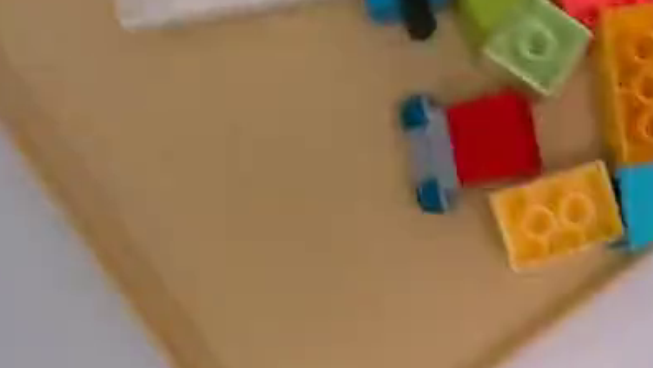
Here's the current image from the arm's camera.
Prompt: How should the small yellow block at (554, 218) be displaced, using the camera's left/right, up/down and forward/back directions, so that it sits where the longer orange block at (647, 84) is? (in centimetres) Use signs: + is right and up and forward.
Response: 3.9, 5.5, 0.4

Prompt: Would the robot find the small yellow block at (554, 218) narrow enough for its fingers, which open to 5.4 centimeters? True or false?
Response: true

